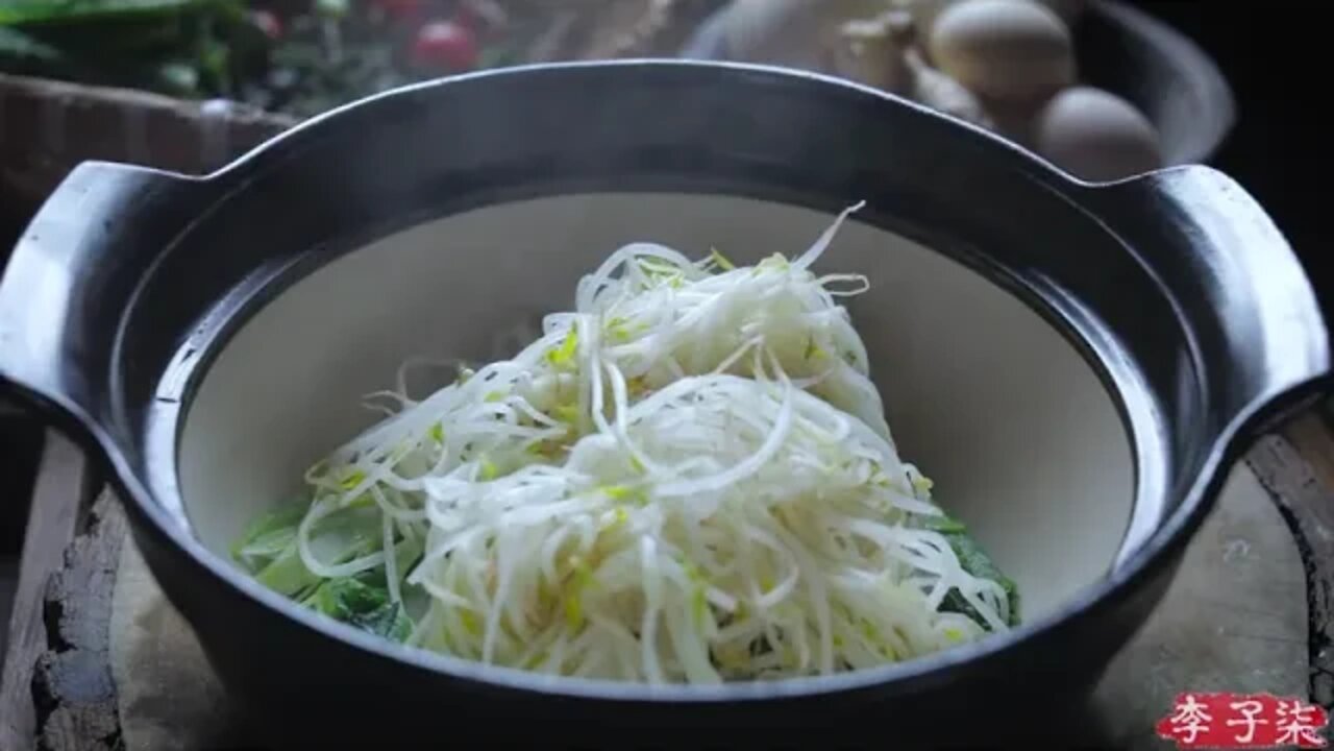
depth of the pot rim (millimeters) = 481
Euclidean distance the bean sprout pile at 644,493 to the white egg at 1096,136 (millimeters) = 406
